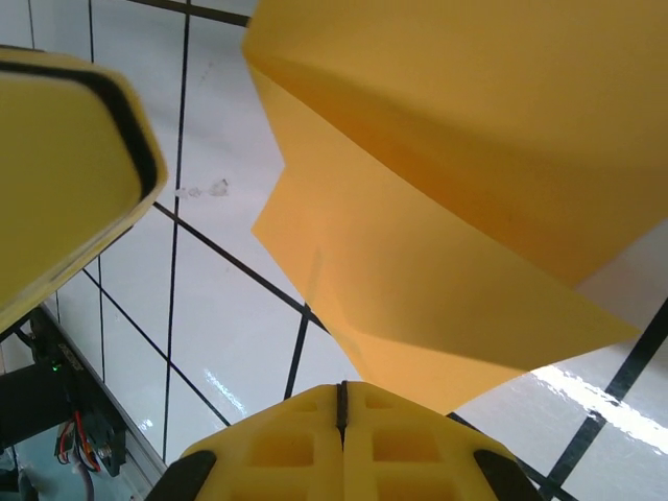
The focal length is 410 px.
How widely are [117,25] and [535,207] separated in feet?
0.758

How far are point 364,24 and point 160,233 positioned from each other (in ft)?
0.544

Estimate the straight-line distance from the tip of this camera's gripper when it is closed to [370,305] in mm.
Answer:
56

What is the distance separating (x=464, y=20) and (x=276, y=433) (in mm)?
108

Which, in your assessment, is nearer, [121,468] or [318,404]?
[318,404]

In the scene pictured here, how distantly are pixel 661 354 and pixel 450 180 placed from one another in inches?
2.58

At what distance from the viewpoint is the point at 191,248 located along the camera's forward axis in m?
0.217

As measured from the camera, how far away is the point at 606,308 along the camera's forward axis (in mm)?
99

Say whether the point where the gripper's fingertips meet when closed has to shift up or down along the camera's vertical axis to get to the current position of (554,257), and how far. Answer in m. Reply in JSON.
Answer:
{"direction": "up", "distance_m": 0.034}

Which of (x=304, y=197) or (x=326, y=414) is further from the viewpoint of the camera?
(x=304, y=197)

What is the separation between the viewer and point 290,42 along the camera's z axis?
0.476 ft

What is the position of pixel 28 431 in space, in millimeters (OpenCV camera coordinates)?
(-269, 156, 361)

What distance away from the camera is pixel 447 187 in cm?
11.9

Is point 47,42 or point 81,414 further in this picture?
point 81,414

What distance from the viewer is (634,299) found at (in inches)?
3.76

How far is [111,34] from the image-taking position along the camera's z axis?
8.86 inches

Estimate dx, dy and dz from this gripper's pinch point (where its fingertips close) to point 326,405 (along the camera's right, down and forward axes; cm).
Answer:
(-0.3, -0.6, -1.5)

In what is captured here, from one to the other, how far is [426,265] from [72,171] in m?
0.102

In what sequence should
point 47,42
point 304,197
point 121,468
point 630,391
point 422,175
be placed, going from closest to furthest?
point 630,391 → point 422,175 → point 304,197 → point 47,42 → point 121,468

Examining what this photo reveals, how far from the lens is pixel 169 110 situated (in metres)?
0.203

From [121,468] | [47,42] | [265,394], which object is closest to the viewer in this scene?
[265,394]

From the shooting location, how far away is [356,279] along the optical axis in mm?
148

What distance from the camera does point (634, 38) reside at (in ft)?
0.282

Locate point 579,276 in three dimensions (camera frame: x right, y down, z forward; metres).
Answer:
(0.061, 0.005, 0.102)

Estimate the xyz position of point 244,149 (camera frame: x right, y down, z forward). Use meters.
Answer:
(-0.037, -0.044, 0.173)

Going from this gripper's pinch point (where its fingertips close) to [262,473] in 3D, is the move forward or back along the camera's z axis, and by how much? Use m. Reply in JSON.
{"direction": "back", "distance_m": 0.035}

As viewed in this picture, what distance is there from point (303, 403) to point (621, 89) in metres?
0.095
